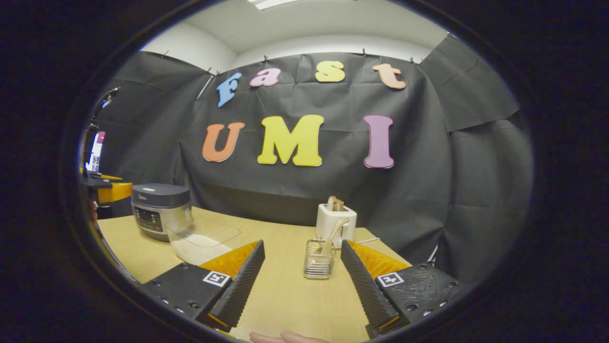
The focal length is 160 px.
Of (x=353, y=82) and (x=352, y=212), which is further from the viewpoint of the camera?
(x=353, y=82)

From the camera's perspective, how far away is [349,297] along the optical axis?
0.25 meters

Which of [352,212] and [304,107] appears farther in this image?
[304,107]

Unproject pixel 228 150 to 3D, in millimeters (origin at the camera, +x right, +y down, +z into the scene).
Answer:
(-461, -248, 880)

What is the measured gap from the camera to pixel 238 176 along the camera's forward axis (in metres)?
0.85

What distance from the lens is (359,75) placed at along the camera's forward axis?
2.327 feet

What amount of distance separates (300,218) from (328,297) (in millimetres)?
550

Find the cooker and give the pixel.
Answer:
(159, 209)

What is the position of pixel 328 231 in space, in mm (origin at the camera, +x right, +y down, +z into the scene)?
(89, 182, 524)

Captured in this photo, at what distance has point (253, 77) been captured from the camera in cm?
87.1

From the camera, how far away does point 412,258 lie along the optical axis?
65.5 cm

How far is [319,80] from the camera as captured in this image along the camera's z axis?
0.78m

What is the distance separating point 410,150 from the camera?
0.67 meters

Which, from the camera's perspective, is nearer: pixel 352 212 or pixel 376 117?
pixel 352 212

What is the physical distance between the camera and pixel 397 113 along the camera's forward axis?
0.67 m

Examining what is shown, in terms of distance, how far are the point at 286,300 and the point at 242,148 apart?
86.9 cm

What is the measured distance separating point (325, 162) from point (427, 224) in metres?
0.70

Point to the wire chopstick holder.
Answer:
(319,259)

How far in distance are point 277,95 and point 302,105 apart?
0.19m

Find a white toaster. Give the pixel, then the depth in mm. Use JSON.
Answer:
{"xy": [334, 217], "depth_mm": 519}
